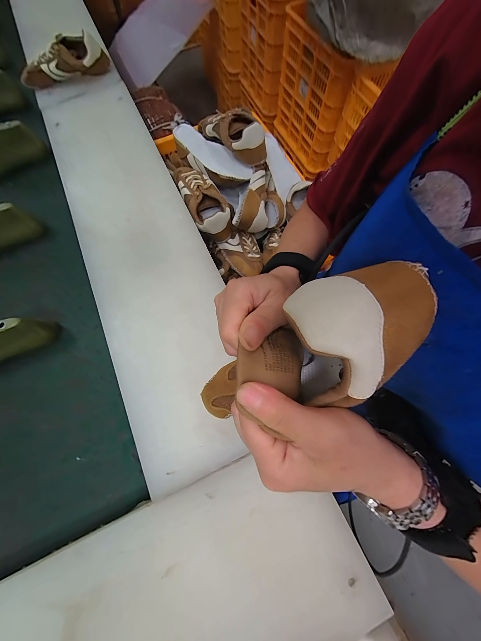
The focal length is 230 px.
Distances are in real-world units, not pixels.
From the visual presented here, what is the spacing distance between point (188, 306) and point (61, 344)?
284mm

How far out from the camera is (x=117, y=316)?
1.432 feet

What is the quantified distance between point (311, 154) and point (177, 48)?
927mm

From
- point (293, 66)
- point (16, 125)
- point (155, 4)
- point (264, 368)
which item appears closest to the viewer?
point (264, 368)

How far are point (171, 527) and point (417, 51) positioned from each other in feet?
1.871

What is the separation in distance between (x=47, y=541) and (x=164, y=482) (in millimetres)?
223

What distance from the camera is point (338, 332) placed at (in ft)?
0.393

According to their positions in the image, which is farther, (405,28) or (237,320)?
(405,28)

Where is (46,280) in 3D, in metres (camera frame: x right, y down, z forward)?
(-0.463, -0.096, 0.545)

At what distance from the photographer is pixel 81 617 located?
1.004ft

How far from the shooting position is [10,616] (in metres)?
0.303

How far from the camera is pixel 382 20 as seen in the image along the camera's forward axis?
596 millimetres

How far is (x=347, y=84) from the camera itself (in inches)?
31.24

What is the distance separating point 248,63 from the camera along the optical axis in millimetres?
1217

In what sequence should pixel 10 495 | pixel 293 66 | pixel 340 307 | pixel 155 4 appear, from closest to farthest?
pixel 340 307, pixel 10 495, pixel 293 66, pixel 155 4

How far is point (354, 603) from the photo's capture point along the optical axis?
11.73 inches

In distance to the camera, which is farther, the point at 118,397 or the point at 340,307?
the point at 118,397

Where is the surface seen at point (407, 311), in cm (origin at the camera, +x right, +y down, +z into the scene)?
(9.7, -0.5, 13.3)

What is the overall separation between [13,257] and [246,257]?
1.812 ft

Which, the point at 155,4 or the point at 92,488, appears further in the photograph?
the point at 155,4

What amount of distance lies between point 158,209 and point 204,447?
474 millimetres

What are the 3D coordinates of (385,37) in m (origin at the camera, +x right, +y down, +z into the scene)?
(0.398, -0.775, 0.625)

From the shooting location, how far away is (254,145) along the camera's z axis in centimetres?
54.6
